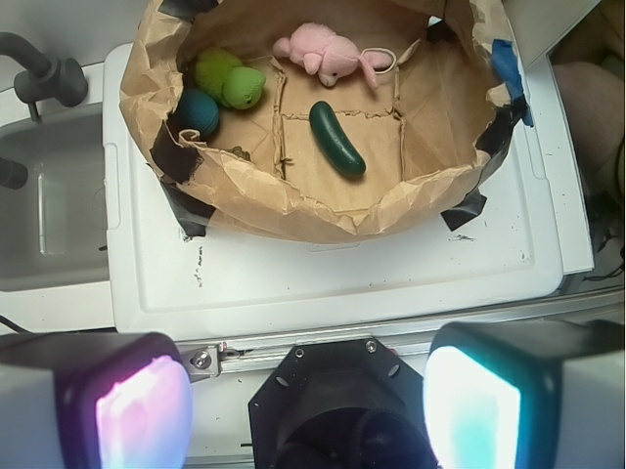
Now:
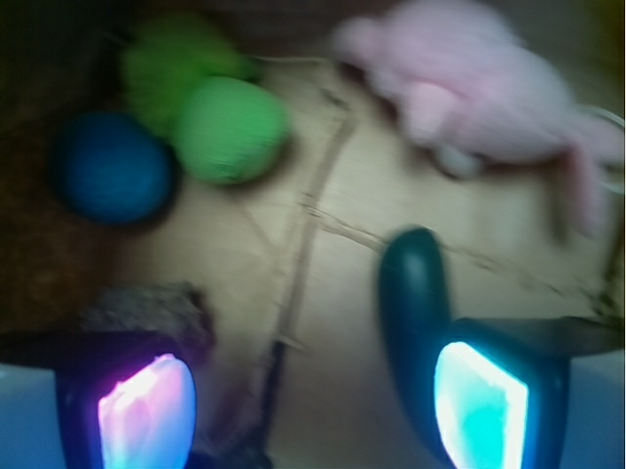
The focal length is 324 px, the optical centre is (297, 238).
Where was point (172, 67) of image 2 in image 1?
[218, 65]
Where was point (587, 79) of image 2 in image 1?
[370, 40]
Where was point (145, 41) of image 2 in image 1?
[204, 58]
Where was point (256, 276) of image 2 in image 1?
[265, 142]
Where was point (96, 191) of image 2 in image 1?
[198, 114]
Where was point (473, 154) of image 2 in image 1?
[332, 74]
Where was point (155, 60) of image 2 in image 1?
[210, 64]
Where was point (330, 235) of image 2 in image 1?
[289, 120]
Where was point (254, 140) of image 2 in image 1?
[256, 84]
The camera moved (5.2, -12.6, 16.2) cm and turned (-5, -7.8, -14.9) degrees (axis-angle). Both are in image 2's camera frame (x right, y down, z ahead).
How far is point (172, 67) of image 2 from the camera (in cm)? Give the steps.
In image 1: (218, 65)
Lens distortion: small
With the camera's turn undone = (218, 65) rotated by (5, 7.8, 14.9) degrees = (312, 20)
Parallax in x = 312 - 172 = 140 px
Pixels from centre = 312 - 297 = 15 px
Depth = (focal length * move right - pixels from centre * move ahead) / parallax = (324 * 5.2 - 15 * 16.2) / 140 = (1684.8 - 243) / 140 = 1441.8 / 140 = 10.3 cm
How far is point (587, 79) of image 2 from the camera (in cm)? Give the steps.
In image 1: (370, 40)
Lens distortion: too large to triangulate
Depth ~ 10.4 cm
